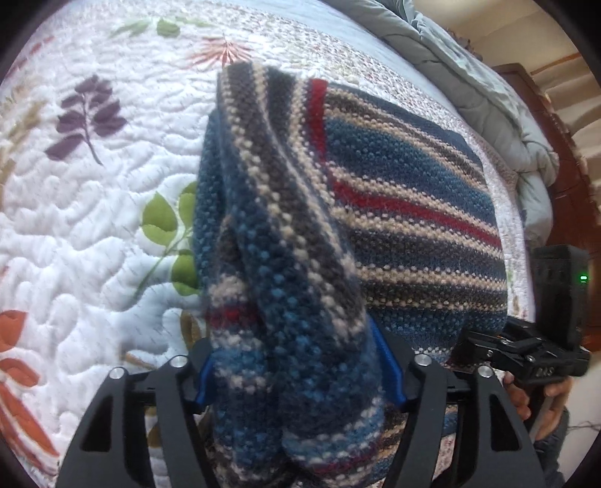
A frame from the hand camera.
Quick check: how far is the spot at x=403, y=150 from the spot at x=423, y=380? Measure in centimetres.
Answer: 11.7 centimetres or so.
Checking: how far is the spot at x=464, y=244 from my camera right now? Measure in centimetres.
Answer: 11.4 centimetres or so.
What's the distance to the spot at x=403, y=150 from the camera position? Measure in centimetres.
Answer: Roughly 11.4 centimetres from the viewpoint.
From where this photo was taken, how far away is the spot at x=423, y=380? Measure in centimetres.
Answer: The depth is 6.1 centimetres.
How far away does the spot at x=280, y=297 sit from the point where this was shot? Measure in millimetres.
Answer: It's about 68 millimetres away.
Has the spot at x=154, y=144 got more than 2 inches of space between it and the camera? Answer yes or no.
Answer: Yes.
